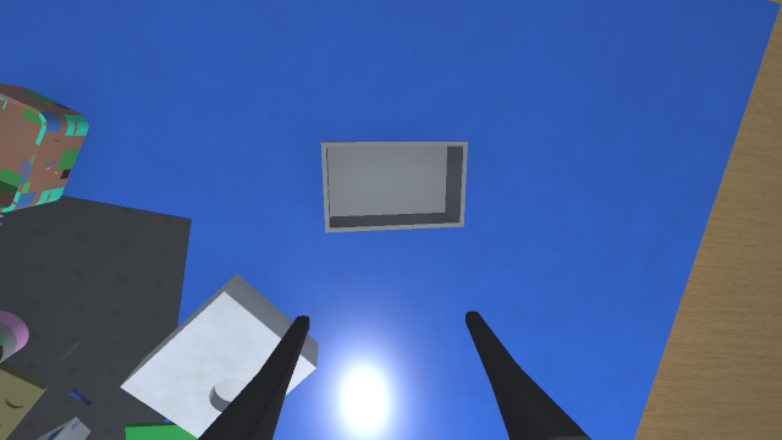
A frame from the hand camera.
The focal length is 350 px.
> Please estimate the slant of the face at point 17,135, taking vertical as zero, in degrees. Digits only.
90
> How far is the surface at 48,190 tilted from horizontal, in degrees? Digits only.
90
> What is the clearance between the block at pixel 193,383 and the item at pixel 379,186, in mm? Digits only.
117
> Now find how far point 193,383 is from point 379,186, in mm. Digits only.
291
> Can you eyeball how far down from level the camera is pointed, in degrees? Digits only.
74
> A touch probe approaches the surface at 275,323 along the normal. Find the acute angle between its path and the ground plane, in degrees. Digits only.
0
